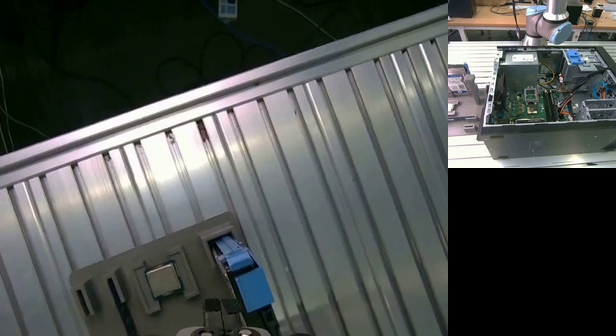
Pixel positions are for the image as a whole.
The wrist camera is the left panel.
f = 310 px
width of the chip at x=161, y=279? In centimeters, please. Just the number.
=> 3
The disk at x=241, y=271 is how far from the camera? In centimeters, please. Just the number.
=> 22
